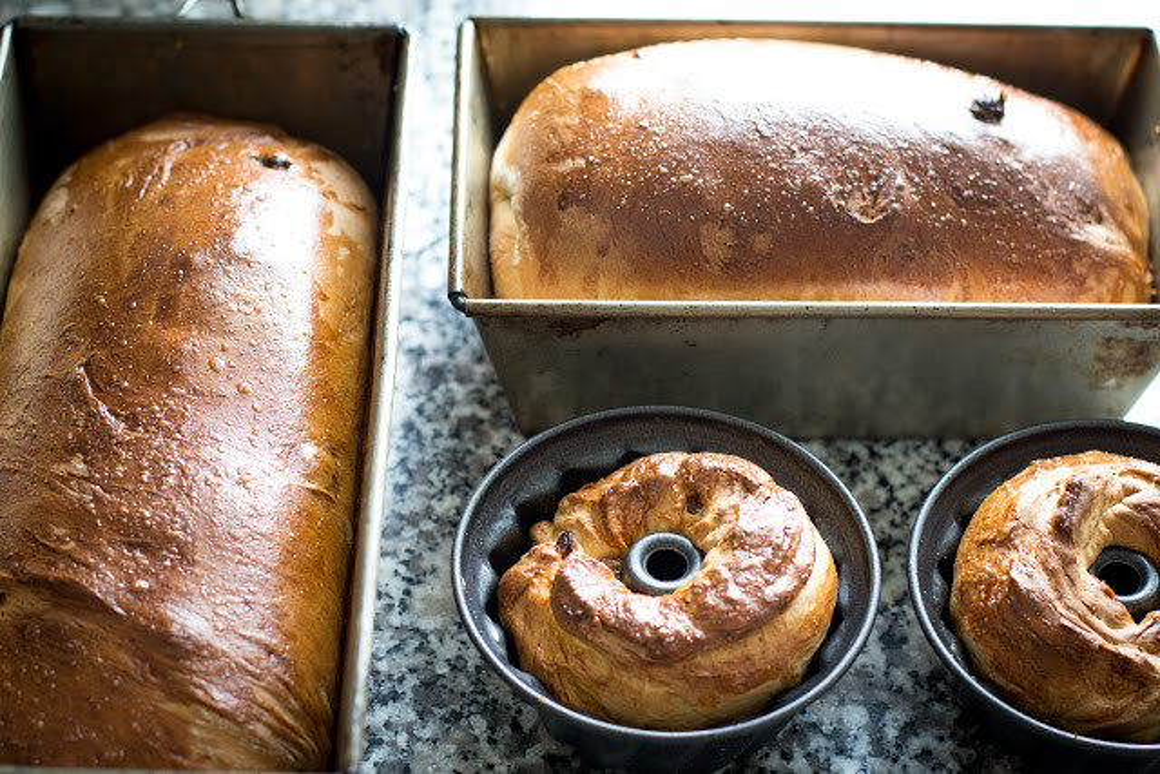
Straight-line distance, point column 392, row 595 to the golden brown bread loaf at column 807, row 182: 20.0 cm.
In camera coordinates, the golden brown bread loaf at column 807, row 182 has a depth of 58.0 cm.
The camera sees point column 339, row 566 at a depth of 53.2 cm.
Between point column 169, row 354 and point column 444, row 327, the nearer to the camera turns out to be point column 169, row 354.
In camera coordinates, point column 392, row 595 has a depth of 58.3 cm.
